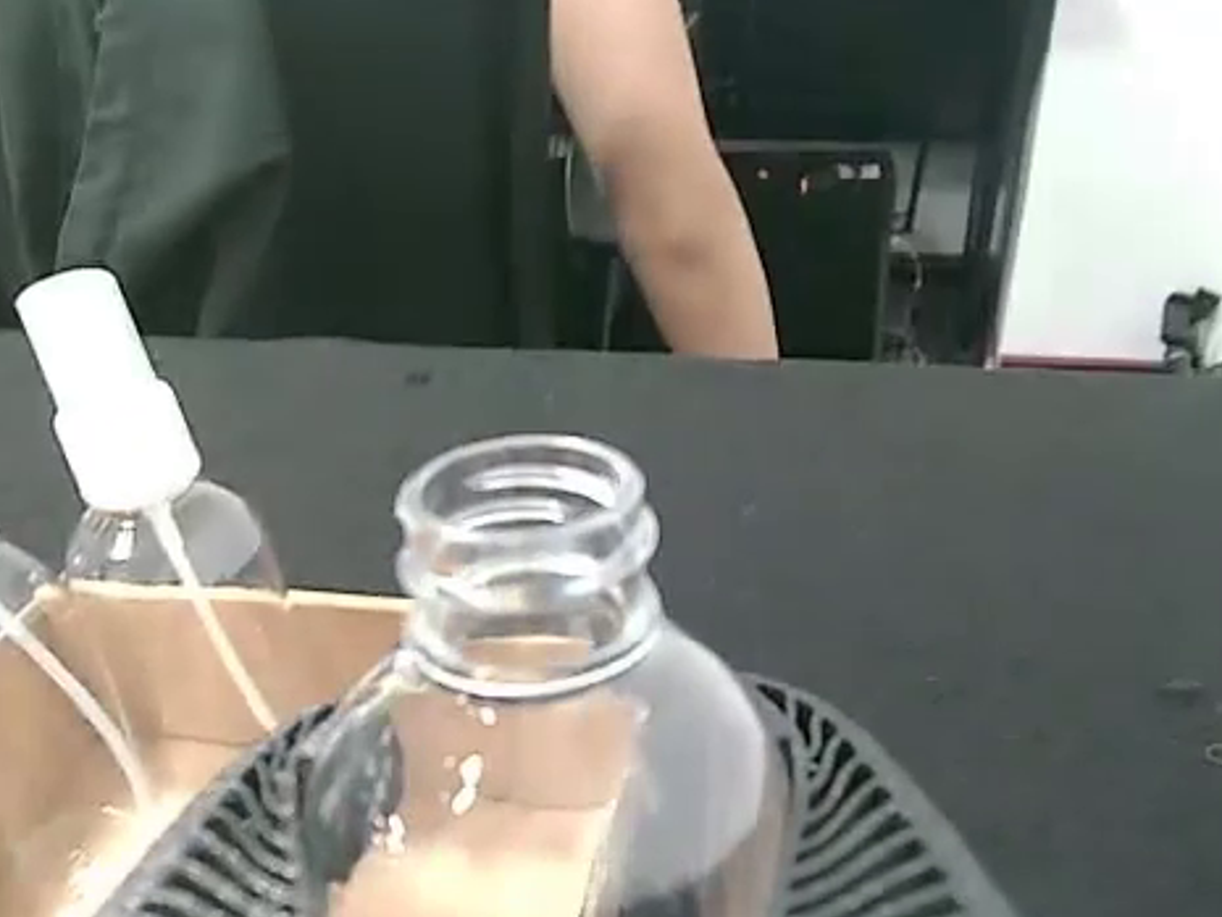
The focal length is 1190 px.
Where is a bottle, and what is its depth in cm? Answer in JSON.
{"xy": [587, 771], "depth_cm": 10.4}
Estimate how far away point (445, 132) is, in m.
0.661
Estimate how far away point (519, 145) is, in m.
0.681
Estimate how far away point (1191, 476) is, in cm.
37.6
